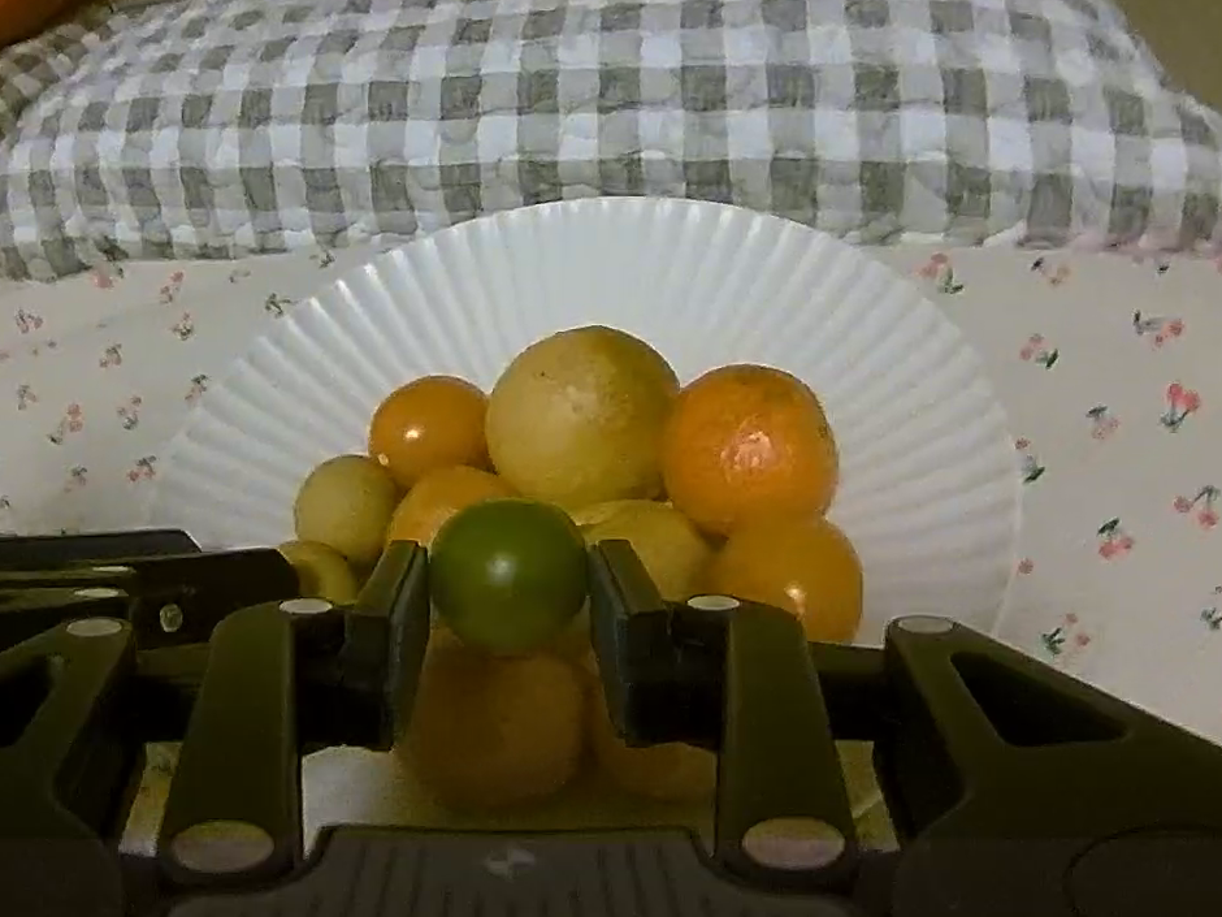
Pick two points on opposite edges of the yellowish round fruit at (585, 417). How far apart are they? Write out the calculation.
Physical span ~ 4.4 cm
Opposite edges: (489, 400), (663, 431)
Apparent span = sqrt((663 - 489)**2 + (431 - 400)**2) = 177 px
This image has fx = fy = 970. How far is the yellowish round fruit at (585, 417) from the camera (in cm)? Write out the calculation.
Depth = focal length * physical span / apparent span = 970 * 4.4 / 177 = 24.1 cm
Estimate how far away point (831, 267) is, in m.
0.26
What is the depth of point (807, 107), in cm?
31.8
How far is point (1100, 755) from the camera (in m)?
0.06
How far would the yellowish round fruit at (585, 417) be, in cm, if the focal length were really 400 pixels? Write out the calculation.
Depth = focal length * physical span / apparent span = 400 * 4.4 / 177 = 9.9 cm
